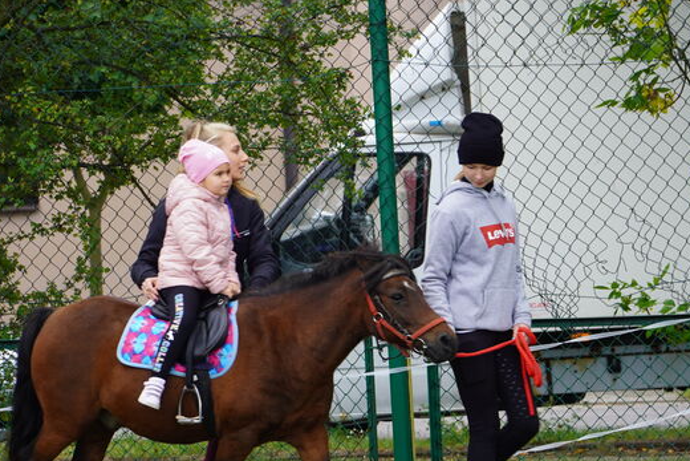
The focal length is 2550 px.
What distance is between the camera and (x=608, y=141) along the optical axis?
18.1m

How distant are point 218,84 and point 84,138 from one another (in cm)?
87

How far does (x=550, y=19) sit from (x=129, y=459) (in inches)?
180

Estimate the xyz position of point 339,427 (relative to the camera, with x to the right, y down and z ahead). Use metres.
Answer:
(-0.03, 1.13, 14.62)

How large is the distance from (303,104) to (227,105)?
0.43m

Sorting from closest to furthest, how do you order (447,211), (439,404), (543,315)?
(447,211)
(439,404)
(543,315)

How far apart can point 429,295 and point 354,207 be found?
4015mm

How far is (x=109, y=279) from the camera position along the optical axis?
16.1m

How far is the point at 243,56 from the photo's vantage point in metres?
13.8

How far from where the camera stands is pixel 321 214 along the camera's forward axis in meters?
16.0

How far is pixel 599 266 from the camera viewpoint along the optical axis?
17.8 metres

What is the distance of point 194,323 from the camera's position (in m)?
10.9

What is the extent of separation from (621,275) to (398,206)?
141 inches

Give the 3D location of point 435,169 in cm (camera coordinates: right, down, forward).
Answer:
(62, -41, 1731)

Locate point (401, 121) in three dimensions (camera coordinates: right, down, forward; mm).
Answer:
(407, -785, 18396)

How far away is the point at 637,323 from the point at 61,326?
3.27 metres

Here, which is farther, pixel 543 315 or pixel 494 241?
pixel 543 315

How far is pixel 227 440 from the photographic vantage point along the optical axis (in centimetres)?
1095

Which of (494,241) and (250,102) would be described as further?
(250,102)

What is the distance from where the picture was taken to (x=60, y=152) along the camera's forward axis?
1396cm

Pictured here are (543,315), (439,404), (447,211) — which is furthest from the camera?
(543,315)

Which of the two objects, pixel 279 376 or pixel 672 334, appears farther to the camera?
pixel 672 334

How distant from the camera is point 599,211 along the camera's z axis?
18159 mm
